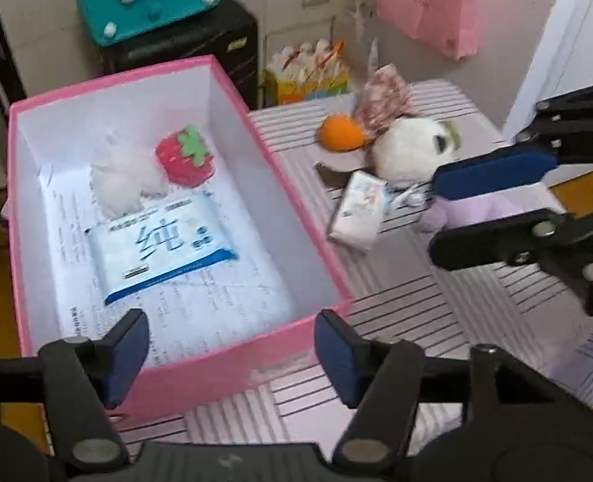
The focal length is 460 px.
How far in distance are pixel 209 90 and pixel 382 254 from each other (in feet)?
0.769

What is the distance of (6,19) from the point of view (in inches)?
30.21

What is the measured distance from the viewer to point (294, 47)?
1.345m

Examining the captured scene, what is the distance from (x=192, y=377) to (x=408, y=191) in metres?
0.296

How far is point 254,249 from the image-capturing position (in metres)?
0.416

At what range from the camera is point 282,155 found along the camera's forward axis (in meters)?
0.497

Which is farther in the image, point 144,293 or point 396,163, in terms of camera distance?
point 396,163

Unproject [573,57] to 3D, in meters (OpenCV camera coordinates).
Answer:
(0.698, -0.425, 0.903)

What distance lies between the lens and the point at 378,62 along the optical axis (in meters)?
1.347

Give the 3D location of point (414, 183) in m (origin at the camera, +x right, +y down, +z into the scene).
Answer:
(0.122, -0.058, 0.459)

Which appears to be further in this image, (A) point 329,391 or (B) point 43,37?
(B) point 43,37

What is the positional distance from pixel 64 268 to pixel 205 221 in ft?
0.454

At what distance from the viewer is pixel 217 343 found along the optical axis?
1.179 ft

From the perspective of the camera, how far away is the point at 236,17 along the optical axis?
0.922 meters

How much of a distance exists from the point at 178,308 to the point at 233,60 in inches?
29.91

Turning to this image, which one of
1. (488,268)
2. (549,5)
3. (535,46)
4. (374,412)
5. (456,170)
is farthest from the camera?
(535,46)

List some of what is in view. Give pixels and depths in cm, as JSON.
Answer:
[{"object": "black suitcase", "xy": [181, 40], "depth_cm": 86.1}, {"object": "pink box", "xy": [288, 328], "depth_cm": 26.1}, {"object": "white plush", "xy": [413, 150], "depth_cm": 43.9}, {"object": "floral scrunchie", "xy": [386, 101], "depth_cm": 50.8}, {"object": "orange ball", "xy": [340, 133], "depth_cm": 48.7}, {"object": "red strawberry plush", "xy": [184, 156], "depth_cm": 43.1}]

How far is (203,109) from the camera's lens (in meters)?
0.455
